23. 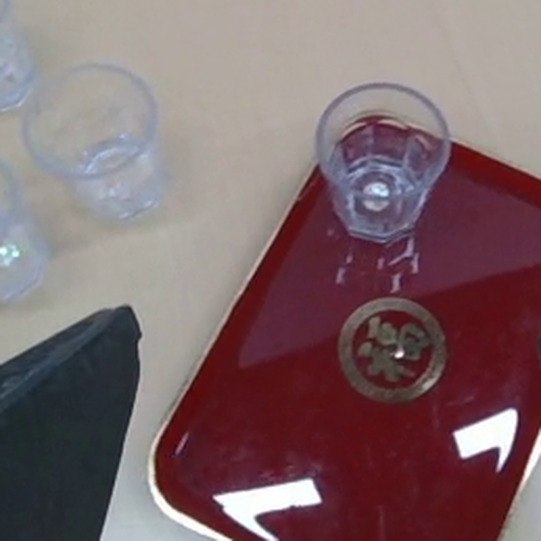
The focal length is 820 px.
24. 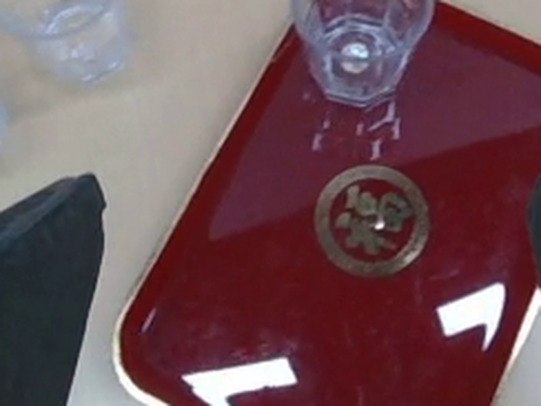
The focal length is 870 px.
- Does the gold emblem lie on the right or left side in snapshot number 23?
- right
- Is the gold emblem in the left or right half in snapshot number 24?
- right
